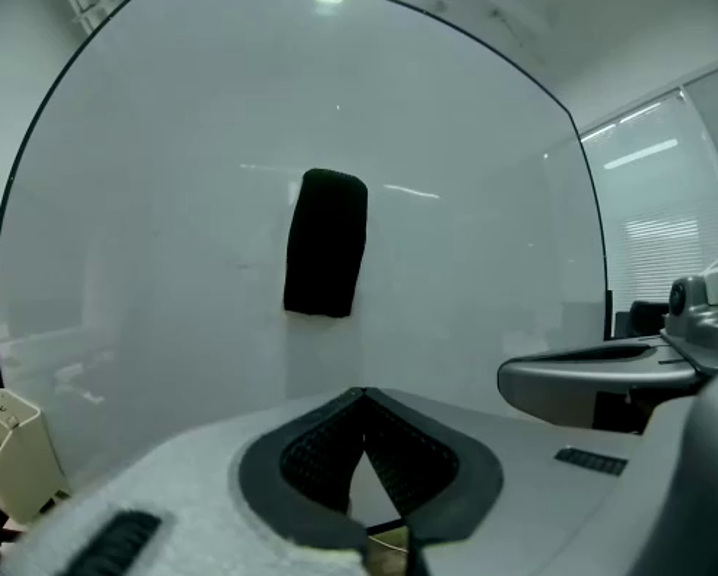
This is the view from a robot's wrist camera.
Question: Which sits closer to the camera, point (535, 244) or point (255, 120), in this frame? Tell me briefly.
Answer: Point (255, 120), it seems.

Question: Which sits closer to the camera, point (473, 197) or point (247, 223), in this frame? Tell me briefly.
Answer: Point (247, 223), it seems.

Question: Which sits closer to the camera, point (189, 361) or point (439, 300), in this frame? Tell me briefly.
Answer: Point (189, 361), it seems.

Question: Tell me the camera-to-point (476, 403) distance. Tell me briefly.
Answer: Maybe 22.5cm.

